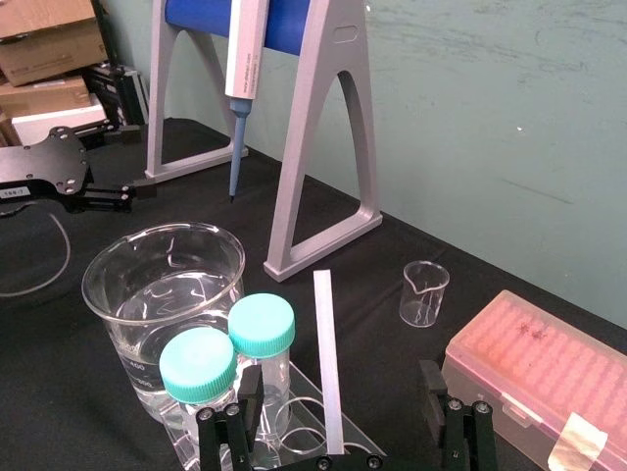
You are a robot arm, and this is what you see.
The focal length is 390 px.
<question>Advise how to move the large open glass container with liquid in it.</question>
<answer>Keep it upright and move slowly.</answer>
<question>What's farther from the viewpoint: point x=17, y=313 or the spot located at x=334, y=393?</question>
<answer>point x=17, y=313</answer>
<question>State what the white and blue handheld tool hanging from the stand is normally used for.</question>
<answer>It is used to draw up and dispense small, measured amounts of liquid.</answer>
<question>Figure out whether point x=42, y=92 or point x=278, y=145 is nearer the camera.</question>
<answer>point x=278, y=145</answer>
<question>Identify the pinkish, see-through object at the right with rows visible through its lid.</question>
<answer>It is a plastic box that looks like a pipette tip box.</answer>
